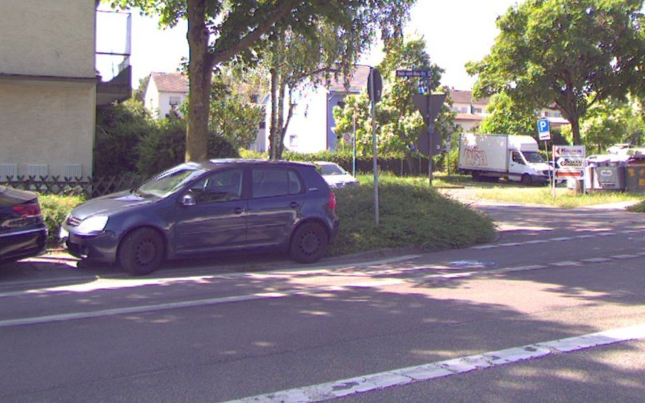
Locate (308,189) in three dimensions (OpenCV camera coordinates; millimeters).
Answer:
(-224, -185, 10656)

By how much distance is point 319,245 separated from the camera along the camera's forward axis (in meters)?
10.7

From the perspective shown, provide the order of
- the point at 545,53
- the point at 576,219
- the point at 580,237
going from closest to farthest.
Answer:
1. the point at 580,237
2. the point at 576,219
3. the point at 545,53

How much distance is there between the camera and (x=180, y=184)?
9.57 meters

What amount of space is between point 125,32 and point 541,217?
1219 centimetres

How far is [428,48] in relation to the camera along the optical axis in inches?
1818

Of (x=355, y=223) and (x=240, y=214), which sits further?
(x=355, y=223)

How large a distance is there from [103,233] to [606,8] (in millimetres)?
22423

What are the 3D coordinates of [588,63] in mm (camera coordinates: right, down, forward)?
(11780, -5916, 31098)

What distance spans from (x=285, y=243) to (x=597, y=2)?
65.6 feet

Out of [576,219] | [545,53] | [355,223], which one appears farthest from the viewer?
[545,53]

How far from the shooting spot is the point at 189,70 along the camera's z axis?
1280 centimetres

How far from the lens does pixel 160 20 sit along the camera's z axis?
54.2 feet

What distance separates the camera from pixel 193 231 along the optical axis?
9.63 m

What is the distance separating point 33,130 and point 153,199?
384 inches

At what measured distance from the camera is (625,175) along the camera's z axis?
32.2m

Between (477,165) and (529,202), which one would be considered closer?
(529,202)

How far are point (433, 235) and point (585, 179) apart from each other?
64.7 feet

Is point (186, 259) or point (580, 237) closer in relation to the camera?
point (186, 259)

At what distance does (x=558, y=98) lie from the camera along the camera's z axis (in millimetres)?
31060

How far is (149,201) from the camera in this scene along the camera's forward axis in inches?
368

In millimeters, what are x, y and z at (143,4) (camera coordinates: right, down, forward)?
(-4040, -4263, 15297)

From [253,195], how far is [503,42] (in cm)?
2064
